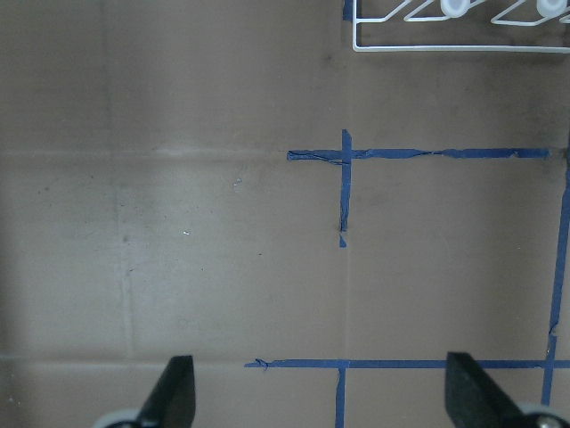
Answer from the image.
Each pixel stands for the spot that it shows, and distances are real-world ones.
**Question:** How far is point (x=483, y=385) away from point (x=380, y=370)?
**Answer:** 39 centimeters

**Question:** Point (x=483, y=385) or point (x=522, y=189), which one's closer?
**Answer:** Point (x=483, y=385)

**Question:** Say the depth of point (x=224, y=382).
**Answer:** 49 centimeters

**Question:** Is point (x=380, y=370) in excess of 90 centimeters from the lens?
**Answer:** No

**Question:** what depth is point (x=72, y=199) at
**Answer:** 46 centimeters

**Question:** Please report the distance between the lens and point (x=29, y=293).
**Answer:** 47 centimeters

**Question:** What's the distance to point (x=183, y=55) from the camera position?
**Answer:** 43 centimeters

